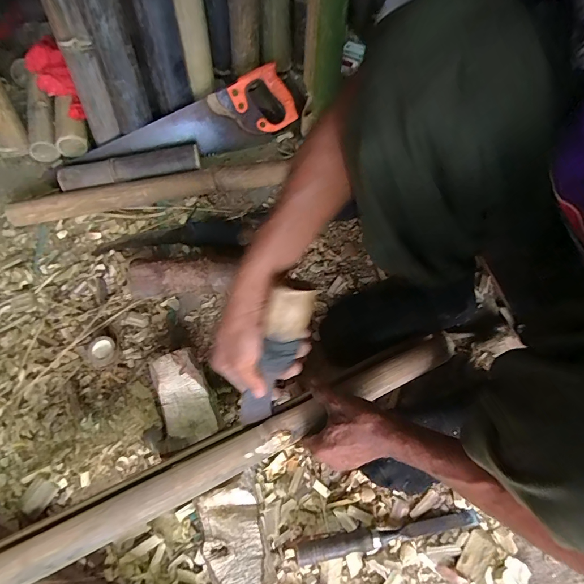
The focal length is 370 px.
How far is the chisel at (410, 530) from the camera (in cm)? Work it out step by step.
Opposite edges: (295, 554), (480, 518)
Actual size parallel to the image plane ≈ 24.4 cm
Apparent size = √((480 − 295)² + (554 − 518)²) = 188 px
Distance from the camera = focal length × actual size / apparent size = 370 × 24.4 / 188 = 48.0 cm
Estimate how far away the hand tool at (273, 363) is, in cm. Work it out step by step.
Opposite edges: (297, 283), (259, 421)
Actual size parallel to the image plane ≈ 16.3 cm
Apparent size = √((297 − 259)² + (421 − 283)²) = 143 px
Distance from the camera = focal length × actual size / apparent size = 370 × 16.3 / 143 = 42.2 cm
